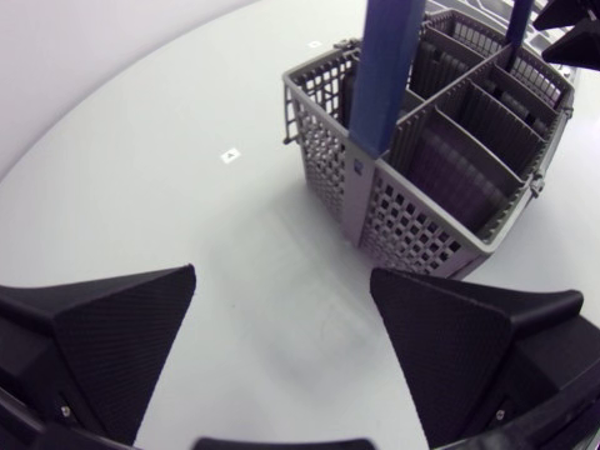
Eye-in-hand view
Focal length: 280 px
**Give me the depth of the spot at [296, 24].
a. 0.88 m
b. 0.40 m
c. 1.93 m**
b. 0.40 m

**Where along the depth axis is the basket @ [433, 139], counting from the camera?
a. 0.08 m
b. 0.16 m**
b. 0.16 m

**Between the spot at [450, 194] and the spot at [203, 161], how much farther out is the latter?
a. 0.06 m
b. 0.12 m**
b. 0.12 m

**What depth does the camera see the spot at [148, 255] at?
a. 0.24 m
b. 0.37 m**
a. 0.24 m

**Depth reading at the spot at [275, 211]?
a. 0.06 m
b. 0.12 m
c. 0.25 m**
c. 0.25 m

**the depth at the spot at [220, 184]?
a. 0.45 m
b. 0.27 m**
b. 0.27 m

